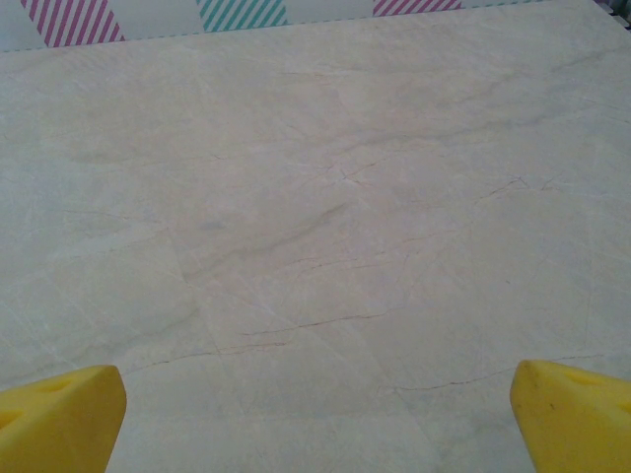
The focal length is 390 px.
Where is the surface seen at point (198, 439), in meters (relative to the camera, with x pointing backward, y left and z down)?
(-0.149, 0.043, 0.078)

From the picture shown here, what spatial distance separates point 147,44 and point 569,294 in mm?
404

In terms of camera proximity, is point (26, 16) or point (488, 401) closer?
point (488, 401)

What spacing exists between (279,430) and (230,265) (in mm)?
84

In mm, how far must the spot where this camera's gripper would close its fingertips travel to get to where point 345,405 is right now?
68

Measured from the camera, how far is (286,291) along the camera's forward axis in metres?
0.187

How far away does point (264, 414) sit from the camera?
15.2 centimetres

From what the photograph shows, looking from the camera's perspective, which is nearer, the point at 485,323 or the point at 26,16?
the point at 485,323

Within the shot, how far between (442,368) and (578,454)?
0.087m

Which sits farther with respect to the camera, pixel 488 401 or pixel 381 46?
pixel 381 46

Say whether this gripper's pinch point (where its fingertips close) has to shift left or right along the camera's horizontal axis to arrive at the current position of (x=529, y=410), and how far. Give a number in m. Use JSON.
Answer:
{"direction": "right", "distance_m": 0.048}

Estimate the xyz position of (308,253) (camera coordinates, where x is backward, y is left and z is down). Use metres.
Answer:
(-0.200, 0.001, 0.008)

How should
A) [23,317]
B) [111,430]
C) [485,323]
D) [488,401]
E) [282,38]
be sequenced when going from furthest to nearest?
[282,38], [23,317], [485,323], [488,401], [111,430]

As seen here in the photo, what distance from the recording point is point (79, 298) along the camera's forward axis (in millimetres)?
195

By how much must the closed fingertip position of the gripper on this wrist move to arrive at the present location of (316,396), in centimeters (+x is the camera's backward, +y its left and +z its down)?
(-6.2, -0.1, 2.9)

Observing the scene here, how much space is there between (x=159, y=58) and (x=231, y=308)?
0.280 m

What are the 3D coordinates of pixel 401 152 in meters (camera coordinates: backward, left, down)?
(-0.244, -0.057, -0.054)

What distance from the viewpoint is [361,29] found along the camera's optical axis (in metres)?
0.358

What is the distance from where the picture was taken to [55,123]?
0.300m

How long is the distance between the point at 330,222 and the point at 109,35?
13.52 inches

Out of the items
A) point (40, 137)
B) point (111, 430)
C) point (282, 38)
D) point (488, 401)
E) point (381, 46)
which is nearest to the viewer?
point (111, 430)

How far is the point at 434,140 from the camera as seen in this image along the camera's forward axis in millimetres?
248

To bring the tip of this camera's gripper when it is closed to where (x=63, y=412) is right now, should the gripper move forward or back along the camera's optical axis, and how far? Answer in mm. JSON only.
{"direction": "back", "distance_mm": 20}

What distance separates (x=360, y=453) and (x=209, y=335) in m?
0.081

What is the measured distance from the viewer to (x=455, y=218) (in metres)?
0.207

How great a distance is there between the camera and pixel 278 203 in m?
0.224

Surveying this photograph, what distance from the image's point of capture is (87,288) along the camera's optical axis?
0.198 m
